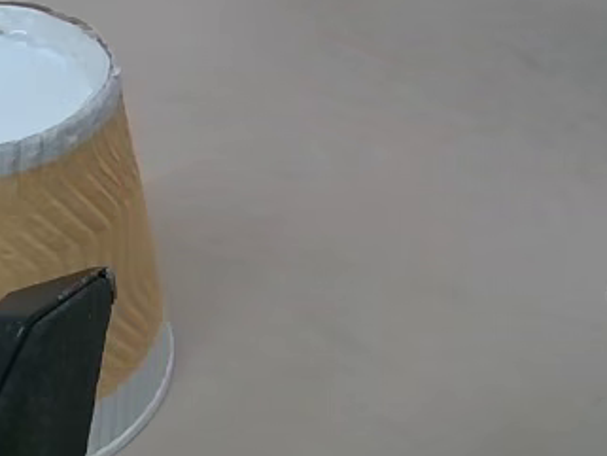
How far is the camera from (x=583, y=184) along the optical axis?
0.875 ft

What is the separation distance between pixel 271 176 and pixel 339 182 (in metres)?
0.02

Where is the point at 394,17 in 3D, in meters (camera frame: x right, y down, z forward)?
(0.042, -0.097, 0.348)

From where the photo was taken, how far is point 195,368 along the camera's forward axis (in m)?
0.19

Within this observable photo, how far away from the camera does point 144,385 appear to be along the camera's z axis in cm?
18.4

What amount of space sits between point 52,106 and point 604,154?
0.709 feet

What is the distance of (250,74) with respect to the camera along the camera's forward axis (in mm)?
299

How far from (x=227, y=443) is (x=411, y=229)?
9.6 centimetres

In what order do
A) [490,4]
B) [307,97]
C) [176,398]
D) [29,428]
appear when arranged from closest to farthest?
[29,428]
[176,398]
[307,97]
[490,4]

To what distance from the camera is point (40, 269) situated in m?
0.14

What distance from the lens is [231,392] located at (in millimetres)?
187

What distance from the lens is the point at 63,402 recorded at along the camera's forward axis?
8.2 cm

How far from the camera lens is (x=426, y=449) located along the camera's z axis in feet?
0.59

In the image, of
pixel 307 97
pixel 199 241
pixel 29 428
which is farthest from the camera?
pixel 307 97

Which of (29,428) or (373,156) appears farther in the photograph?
(373,156)

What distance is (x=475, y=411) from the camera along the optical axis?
0.621 ft

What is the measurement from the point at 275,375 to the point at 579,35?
0.816ft

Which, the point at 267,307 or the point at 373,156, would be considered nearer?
the point at 267,307

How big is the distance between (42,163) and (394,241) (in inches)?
4.96

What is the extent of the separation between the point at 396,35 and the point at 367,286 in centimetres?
15.9

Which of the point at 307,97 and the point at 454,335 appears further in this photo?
the point at 307,97

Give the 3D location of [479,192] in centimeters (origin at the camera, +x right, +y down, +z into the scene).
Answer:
(6.0, -1.2, 25.8)

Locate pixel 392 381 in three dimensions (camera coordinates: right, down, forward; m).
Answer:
(0.023, 0.040, 0.194)
